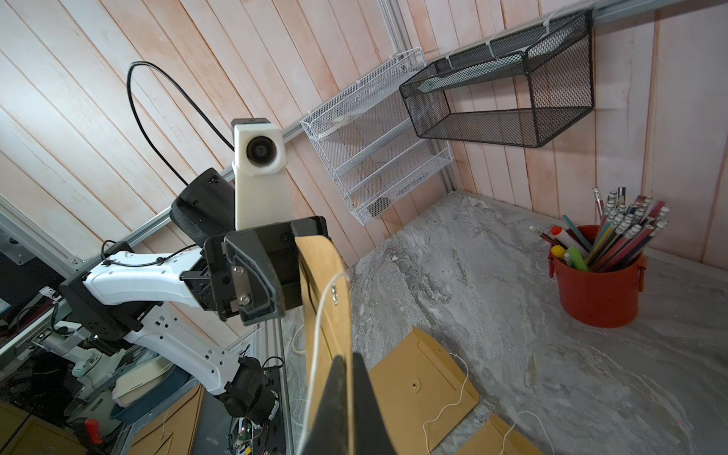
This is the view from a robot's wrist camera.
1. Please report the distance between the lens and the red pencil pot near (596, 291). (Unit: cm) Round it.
36 cm
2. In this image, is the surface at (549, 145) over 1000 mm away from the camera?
nope
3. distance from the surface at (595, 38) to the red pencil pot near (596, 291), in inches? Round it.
14 in
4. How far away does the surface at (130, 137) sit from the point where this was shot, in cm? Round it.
61 cm
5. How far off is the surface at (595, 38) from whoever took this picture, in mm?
388 mm
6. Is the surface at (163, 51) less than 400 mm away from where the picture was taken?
nope
